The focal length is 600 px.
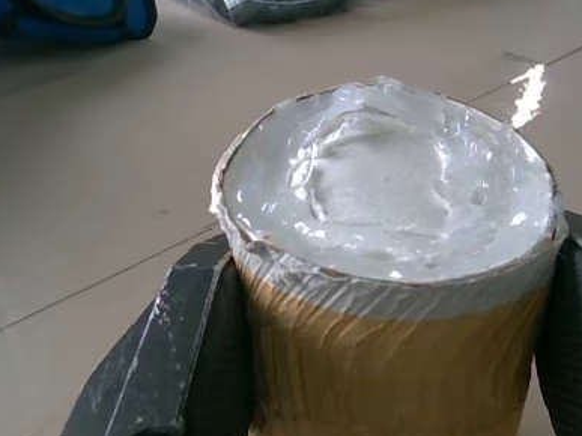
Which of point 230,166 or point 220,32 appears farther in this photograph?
point 220,32

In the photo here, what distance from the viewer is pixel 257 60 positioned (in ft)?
1.173

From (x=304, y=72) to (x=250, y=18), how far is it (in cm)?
7.9

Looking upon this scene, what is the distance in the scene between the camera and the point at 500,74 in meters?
0.365

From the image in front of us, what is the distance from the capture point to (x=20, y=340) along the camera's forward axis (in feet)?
0.565

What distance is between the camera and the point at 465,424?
80 mm

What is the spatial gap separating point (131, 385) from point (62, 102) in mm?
254

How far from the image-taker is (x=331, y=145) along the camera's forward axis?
9.9 centimetres

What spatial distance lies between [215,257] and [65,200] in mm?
153

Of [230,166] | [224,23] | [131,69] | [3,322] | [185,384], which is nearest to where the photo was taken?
[185,384]

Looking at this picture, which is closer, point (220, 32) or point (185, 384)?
point (185, 384)

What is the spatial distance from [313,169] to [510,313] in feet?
0.122

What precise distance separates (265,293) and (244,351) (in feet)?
0.035

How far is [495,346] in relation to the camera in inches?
2.95

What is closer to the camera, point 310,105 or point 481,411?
point 481,411

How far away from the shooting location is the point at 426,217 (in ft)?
0.271

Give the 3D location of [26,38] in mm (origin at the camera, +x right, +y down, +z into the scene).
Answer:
(-136, -93, 313)

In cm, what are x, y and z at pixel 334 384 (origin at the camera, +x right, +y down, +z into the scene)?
(0.6, 2.1, 7.6)

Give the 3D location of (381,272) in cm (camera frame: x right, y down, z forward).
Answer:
(1.1, 0.7, 7.0)

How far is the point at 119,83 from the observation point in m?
0.314

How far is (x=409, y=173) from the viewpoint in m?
0.093

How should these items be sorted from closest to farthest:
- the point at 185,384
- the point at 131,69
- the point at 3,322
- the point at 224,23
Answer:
1. the point at 185,384
2. the point at 3,322
3. the point at 131,69
4. the point at 224,23

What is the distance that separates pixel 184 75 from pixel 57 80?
0.064 meters
